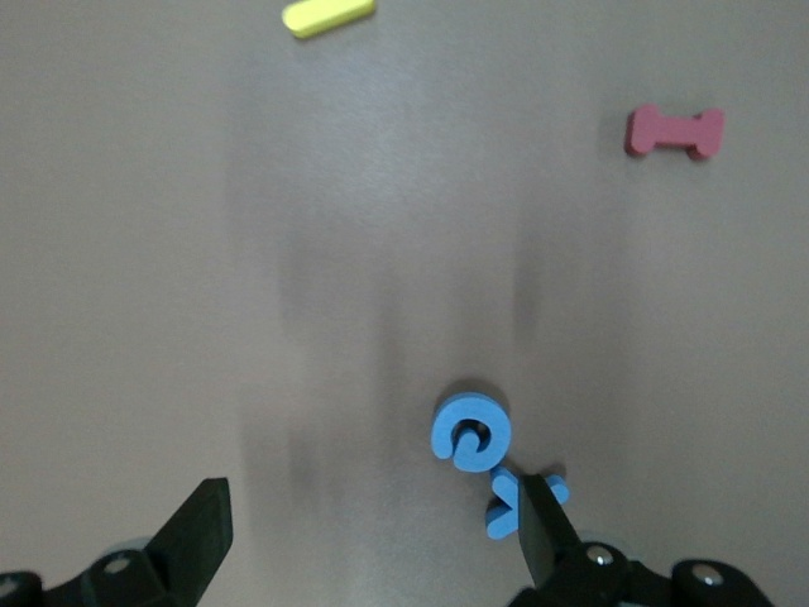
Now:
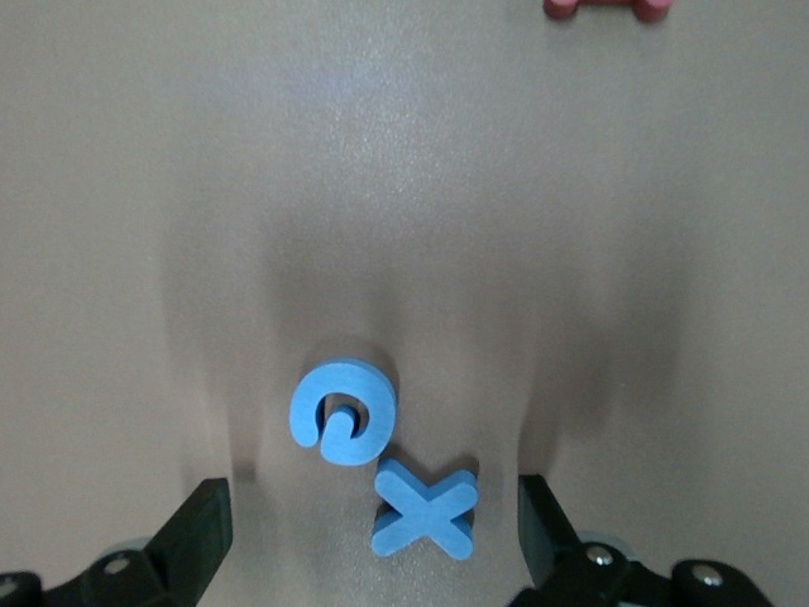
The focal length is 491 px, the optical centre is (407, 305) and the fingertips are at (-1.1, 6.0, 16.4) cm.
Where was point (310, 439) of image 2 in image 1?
[446, 453]
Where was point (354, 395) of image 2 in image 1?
[480, 420]
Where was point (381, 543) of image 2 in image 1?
[495, 529]
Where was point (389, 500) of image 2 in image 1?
[503, 497]
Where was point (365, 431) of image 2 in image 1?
[488, 447]
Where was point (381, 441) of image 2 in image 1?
[499, 455]
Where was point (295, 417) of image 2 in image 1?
[435, 437]
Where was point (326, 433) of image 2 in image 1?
[458, 448]
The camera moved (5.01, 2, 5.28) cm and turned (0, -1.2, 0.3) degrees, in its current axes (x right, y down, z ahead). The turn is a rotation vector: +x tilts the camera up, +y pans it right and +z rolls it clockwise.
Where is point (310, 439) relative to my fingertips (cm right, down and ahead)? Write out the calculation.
Match in image 1: (446, 453)
Lens distortion: small
With the camera's turn undone = (446, 453) rotated by (0, 1.2, -0.3) degrees = (457, 453)
Parallax in x = 457 - 310 = 147 px
Pixels from centre = 457 - 407 = 50 px
Depth = (focal length * move right - pixels from centre * move ahead) / parallax = (491 * 5.01 - 50 * 5.28) / 147 = (2459.91 - 264) / 147 = 2195.91 / 147 = 14.9 cm
Right of the camera = (x - centre x) * depth / focal length = (310 - 407) * 14.9 / 491 = -2.9 cm
Down from the camera = (y - centre y) * depth / focal length = (439 - 305) * 14.9 / 491 = 4.1 cm
Offset = (right, down, depth) - fingertips = (-2.9, 4.1, 14.9) - (-1.1, 6.0, 16.4) = (-1.8, -1.9, -1.5) cm
Between the fingers? no
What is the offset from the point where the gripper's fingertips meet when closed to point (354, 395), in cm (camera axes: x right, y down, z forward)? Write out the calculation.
Match in image 1: (480, 420)
Lens distortion: small
With the camera's turn undone = (480, 420) rotated by (0, 1.2, -0.3) degrees = (491, 420)
Parallax in x = 491 - 354 = 137 px
Pixels from centre = 491 - 407 = 84 px
Depth = (focal length * move right - pixels from centre * move ahead) / parallax = (491 * 5.01 - 84 * 5.28) / 137 = (2459.91 - 443.52) / 137 = 2016.39 / 137 = 14.7 cm
Right of the camera = (x - centre x) * depth / focal length = (354 - 407) * 14.7 / 491 = -1.6 cm
Down from the camera = (y - centre y) * depth / focal length = (395 - 305) * 14.7 / 491 = 2.7 cm
Offset = (right, down, depth) - fingertips = (-1.6, 2.7, 14.7) - (-1.1, 6.0, 16.4) = (-0.5, -3.3, -1.7) cm
Between the fingers? no
